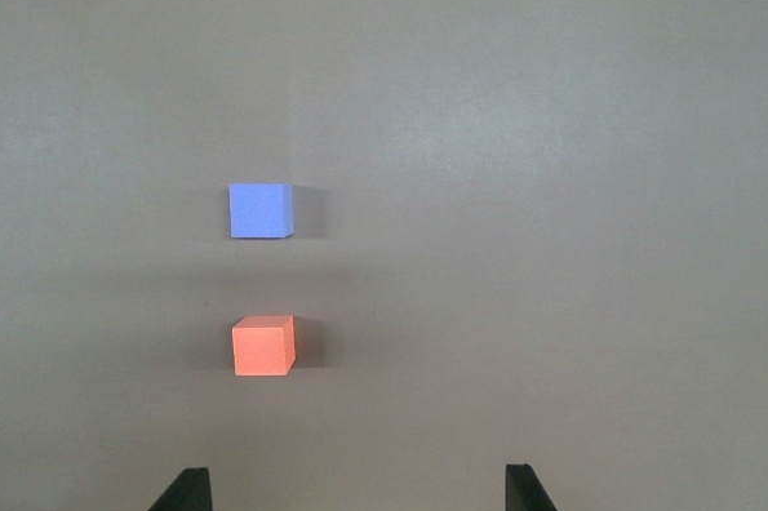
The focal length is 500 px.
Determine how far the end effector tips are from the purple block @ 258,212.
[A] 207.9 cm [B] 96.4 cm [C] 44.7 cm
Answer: C
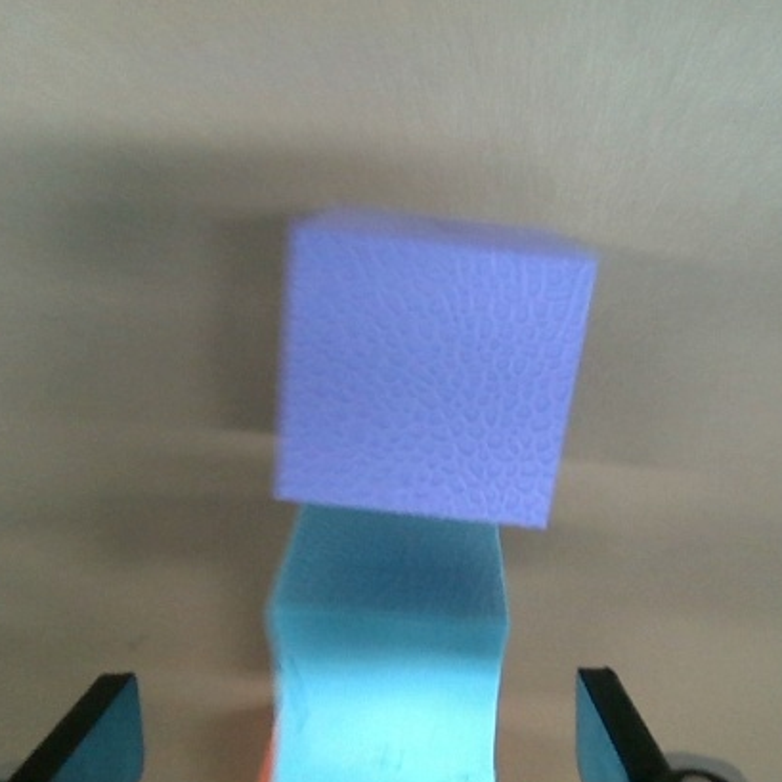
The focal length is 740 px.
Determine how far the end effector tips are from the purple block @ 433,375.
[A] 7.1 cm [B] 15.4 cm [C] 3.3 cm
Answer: A
